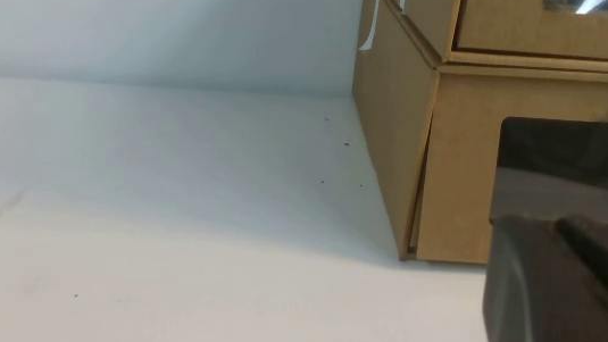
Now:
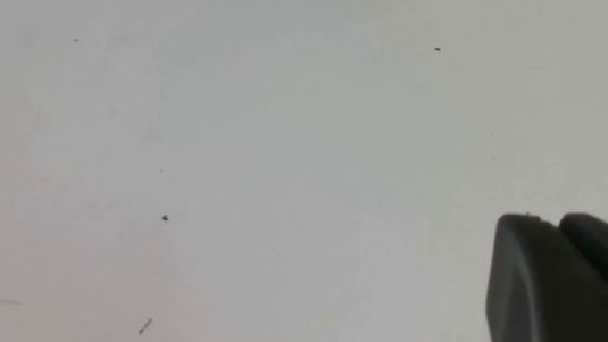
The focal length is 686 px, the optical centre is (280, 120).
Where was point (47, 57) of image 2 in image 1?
[44, 309]
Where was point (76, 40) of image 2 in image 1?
[75, 295]
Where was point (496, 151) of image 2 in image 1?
out of view
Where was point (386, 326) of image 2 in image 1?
out of view
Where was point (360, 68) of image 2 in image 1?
out of view
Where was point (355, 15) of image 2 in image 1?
[341, 311]
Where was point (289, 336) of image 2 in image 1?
out of view
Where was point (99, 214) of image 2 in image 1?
out of view
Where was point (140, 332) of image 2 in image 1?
out of view
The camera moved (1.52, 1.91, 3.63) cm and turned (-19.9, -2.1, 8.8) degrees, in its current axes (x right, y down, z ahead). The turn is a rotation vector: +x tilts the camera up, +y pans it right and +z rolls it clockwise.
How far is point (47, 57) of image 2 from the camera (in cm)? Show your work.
Same point in image 1: (44, 309)
Lens distortion: small
Corrected for the turn = (44, 309) rotated by (19.9, 2.1, -8.8) degrees = (93, 96)
Parallax in x = 93 - 47 = 46 px
Pixels from centre = 93 - 280 = -187 px
Depth = (focal length · move right - pixels from centre · move ahead) / parallax = (686 · 1.52 - (-187) · 3.63) / 46 = (1042.72 - (-678.81)) / 46 = 1721.53 / 46 = 37.4 cm
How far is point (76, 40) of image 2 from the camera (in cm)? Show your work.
Same point in image 1: (75, 295)
Lens distortion: small
Corrected for the turn = (75, 295) rotated by (19.9, 2.1, -8.8) degrees = (118, 79)
Parallax in x = 118 - 76 = 42 px
Pixels from centre = 118 - 280 = -162 px
Depth = (focal length · move right - pixels from centre · move ahead) / parallax = (686 · 1.52 - (-162) · 3.63) / 42 = (1042.72 - (-588.06)) / 42 = 1630.78 / 42 = 38.8 cm
